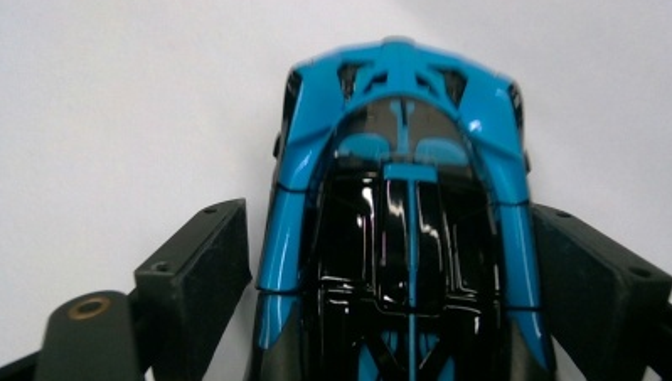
Operator: Depth check: which is nearer the camera, the point at (327, 309) or the point at (137, 112)?
Robot: the point at (327, 309)
Operator: Depth check: which is nearer the camera, the point at (132, 240) or the point at (460, 191)?
Robot: the point at (460, 191)
Operator: Depth check: which is nearer the camera, the point at (521, 177) or the point at (603, 152)?
Robot: the point at (521, 177)
Operator: distance camera the point at (14, 139)
Answer in cm. Spell it out.
Robot: thirteen centimetres
